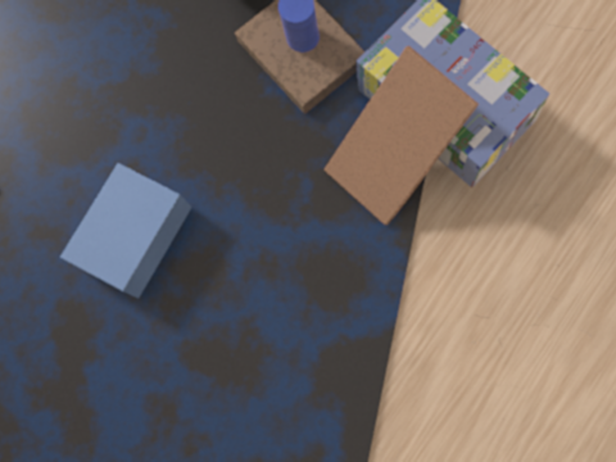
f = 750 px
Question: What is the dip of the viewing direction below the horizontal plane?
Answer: 75°.

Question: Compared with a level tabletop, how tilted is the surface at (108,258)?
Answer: 0°.

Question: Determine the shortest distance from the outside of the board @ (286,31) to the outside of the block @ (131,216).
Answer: 8.8 centimeters.

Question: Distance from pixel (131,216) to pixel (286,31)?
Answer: 13.8 centimeters.

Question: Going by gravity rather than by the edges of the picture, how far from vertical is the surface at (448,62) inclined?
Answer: 90°.

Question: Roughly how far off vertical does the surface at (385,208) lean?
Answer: 51°.

